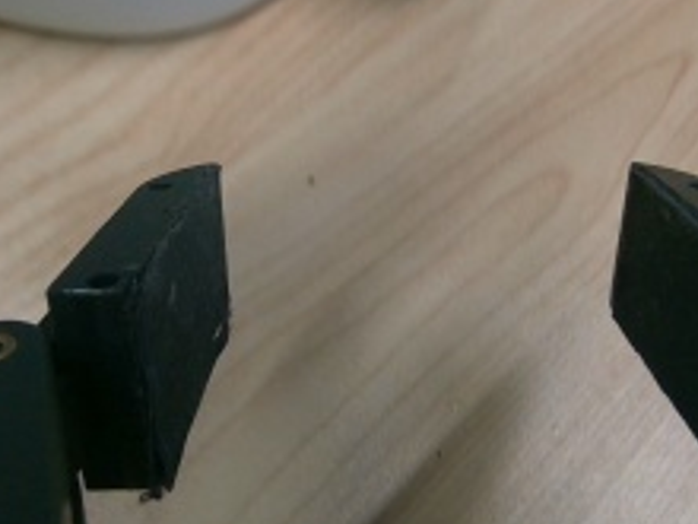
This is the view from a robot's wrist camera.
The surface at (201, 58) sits 0.148 metres from the camera.
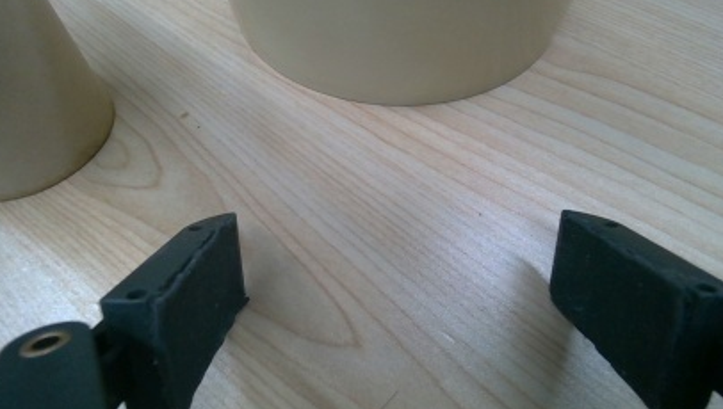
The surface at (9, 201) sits 0.115 metres from the camera.
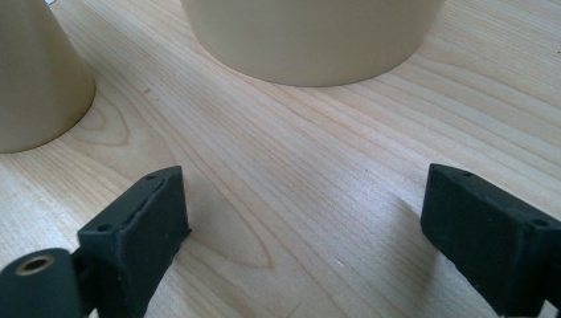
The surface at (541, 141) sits 0.117 metres from the camera.
